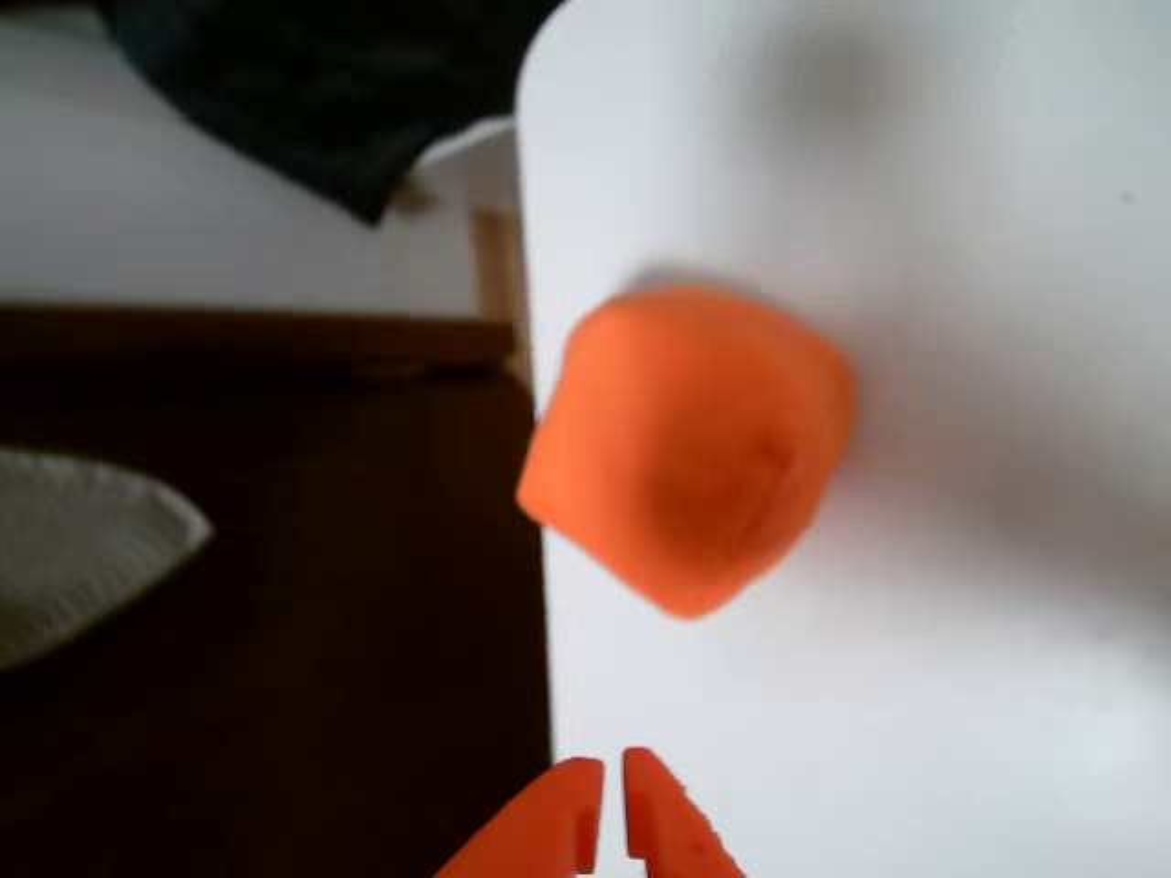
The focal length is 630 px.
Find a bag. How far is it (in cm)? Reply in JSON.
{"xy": [696, 445], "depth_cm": 15.8}
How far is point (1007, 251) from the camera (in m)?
0.156
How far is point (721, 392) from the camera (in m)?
0.156
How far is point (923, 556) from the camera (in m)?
0.177
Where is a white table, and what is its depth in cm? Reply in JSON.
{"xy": [988, 695], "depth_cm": 17.3}
